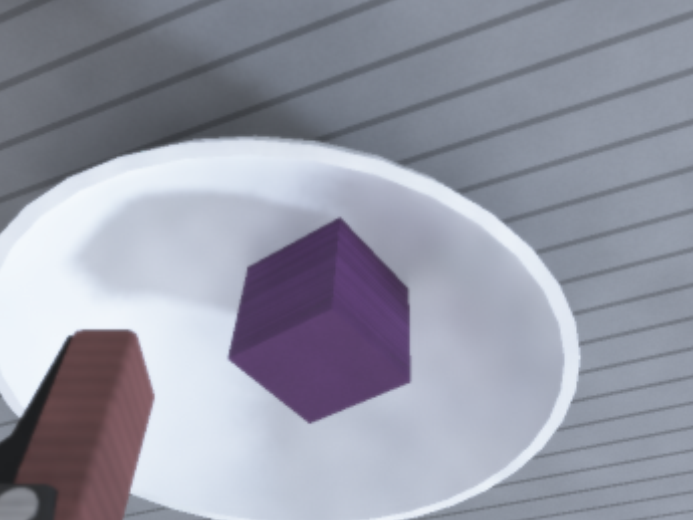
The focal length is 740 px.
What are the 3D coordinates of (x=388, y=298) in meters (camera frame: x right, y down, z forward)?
(0.009, 0.008, 0.160)

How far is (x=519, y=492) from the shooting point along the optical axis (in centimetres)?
23.7

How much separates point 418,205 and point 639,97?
47mm

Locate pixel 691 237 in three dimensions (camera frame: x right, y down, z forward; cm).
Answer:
(7.6, -0.5, 16.1)

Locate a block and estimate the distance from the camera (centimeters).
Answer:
[324,324], 14.1 centimeters

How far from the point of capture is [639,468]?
224 mm

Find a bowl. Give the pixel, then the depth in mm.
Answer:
(183,308), 179 mm

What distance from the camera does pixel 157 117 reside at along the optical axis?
0.482ft

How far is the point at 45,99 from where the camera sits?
145 mm

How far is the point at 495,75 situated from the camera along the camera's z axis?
0.447 feet

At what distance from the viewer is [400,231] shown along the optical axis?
6.24 inches

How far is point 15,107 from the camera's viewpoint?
0.147 meters

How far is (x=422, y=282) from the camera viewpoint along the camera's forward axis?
169 mm
